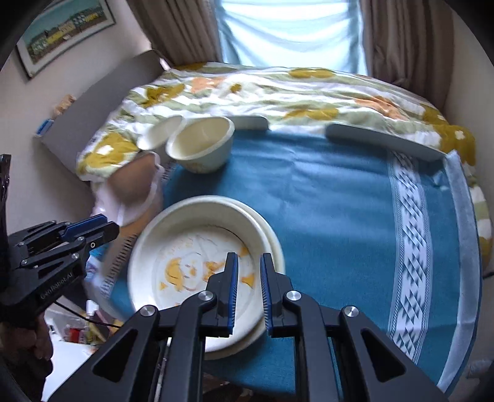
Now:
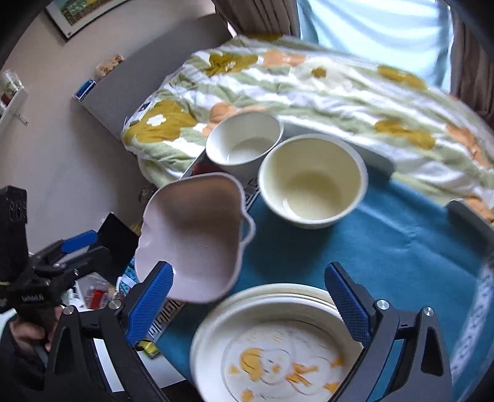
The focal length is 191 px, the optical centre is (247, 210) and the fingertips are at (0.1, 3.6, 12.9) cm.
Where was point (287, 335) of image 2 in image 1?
[196, 238]
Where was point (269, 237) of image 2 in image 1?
[185, 187]
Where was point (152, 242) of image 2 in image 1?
[104, 212]
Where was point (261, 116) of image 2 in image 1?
[175, 119]
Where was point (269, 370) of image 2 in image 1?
[188, 275]
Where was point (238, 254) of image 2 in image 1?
[151, 187]
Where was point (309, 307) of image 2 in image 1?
[203, 203]
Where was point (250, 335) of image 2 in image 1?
[170, 249]
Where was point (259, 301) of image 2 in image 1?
[169, 211]
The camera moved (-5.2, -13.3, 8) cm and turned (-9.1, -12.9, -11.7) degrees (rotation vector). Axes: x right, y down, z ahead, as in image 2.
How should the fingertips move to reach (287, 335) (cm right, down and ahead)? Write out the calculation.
Match in image 1: (196, 238)
Lens distortion: too large to triangulate
Estimated depth ≈ 15.9 cm
Right of the camera ≈ 4.1 cm
Down from the camera ≈ 12.5 cm
Offset = (right, down, depth) − fingertips = (4.1, 12.5, 15.9) − (0.1, 3.6, 12.9) = (4.0, 8.9, 3.0) cm
Between the fingers? no
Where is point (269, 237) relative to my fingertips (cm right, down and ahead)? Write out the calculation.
Match in image 1: (185, 187)
Lens distortion: small
Without the rotation = (185, 187) rotated by (9.1, 12.9, 11.7) degrees = (237, 149)
Disparity in y = 149 − 237 = -88 px
Pixels from centre = 149 − 210 = -61 px
Depth = (focal length × move down − pixels from centre × move ahead) ÷ disparity = (191 × (-13.3) − (-61) × 8) ÷ (-88) = (-2540.3 − (-488)) ÷ (-88) = -2052.3 ÷ (-88) = 23.3 cm
Right of the camera = (x − centre x) × depth ÷ focal length = (269 − 247) × 23.3 ÷ 191 = 2.7 cm
Down from the camera = (y − centre y) × depth ÷ focal length = (237 − 210) × 23.3 ÷ 191 = 3.3 cm
Offset = (right, down, depth) − fingertips = (2.7, 3.3, 23.3) − (0.1, 3.6, 12.9) = (2.6, -0.3, 10.4) cm
Between the fingers? no
